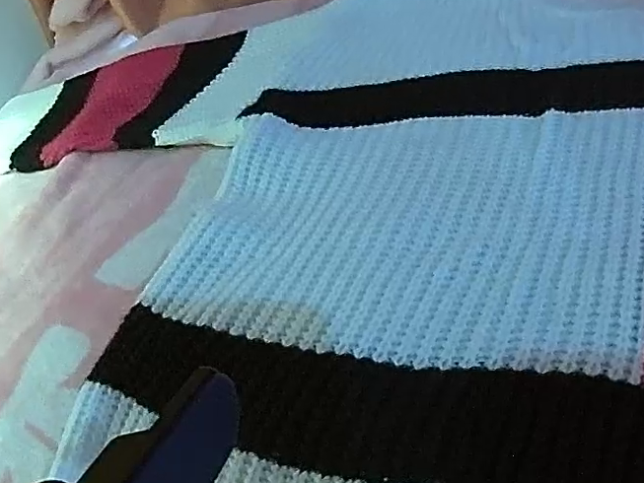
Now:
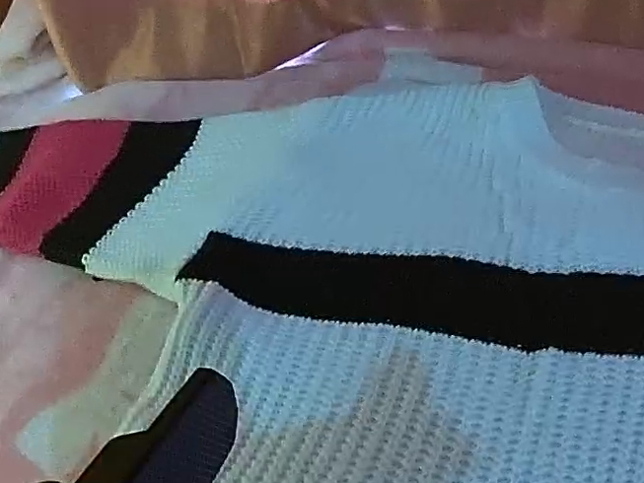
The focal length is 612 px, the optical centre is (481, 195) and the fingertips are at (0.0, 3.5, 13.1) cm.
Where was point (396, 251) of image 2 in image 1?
[422, 75]
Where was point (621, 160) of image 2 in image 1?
out of view
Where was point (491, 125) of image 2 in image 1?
out of view
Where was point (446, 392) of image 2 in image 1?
[468, 150]
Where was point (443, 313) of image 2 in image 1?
[463, 104]
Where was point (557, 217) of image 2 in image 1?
[556, 33]
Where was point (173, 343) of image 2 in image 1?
[233, 165]
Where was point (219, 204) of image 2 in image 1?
[269, 73]
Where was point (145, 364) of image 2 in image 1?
[211, 189]
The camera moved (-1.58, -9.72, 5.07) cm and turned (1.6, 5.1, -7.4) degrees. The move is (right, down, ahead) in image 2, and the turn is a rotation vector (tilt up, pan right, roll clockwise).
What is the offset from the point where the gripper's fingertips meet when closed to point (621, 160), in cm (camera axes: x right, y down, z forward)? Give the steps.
Match in image 1: out of view, so can't triangulate
Estimated depth ≈ 36.4 cm
Right of the camera ≈ 8.5 cm
Down from the camera ≈ -2.2 cm
Offset = (right, down, depth) - fingertips = (8.5, -2.2, 36.4) - (0.0, 3.5, 13.1) = (8.5, -5.7, 23.3) cm
If I closed now, would that point be between the fingertips? no
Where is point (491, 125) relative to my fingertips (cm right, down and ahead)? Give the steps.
Match in image 1: out of view, so can't triangulate
Estimated depth ≈ 38.1 cm
Right of the camera = (x - centre x) × depth / focal length = (491 - 481) × 38.1 / 612 = 0.6 cm
Down from the camera = (y - centre y) × depth / focal length = (125 - 195) × 38.1 / 612 = -4.4 cm
Offset = (right, down, depth) - fingertips = (0.6, -4.4, 38.1) - (0.0, 3.5, 13.1) = (0.6, -7.9, 25.0) cm
If I closed now, would that point be between the fingertips? no
